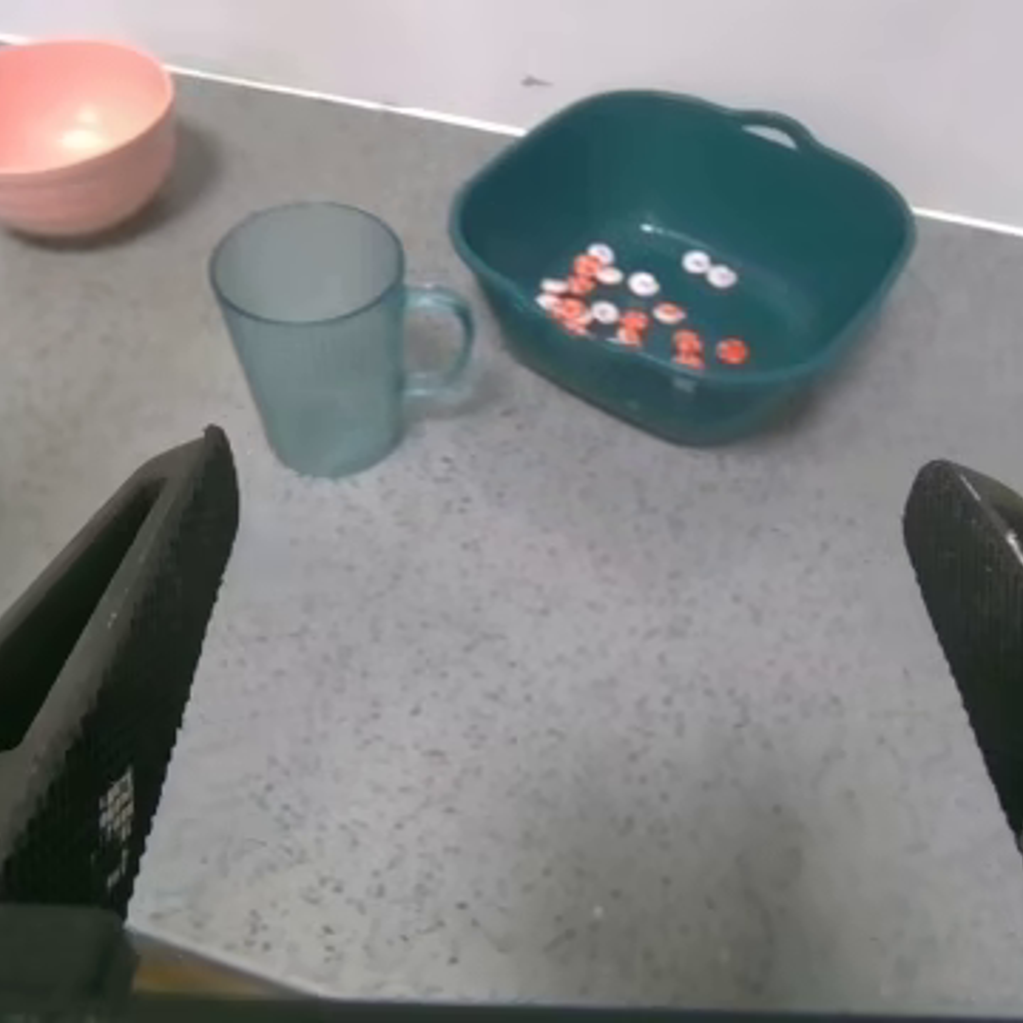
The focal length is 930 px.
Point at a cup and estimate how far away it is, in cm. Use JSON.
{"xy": [314, 336], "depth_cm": 38.2}
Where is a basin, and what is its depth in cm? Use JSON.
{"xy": [836, 211], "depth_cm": 51.4}
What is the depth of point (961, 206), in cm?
60.9
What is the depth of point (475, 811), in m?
0.36
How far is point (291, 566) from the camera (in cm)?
43.5
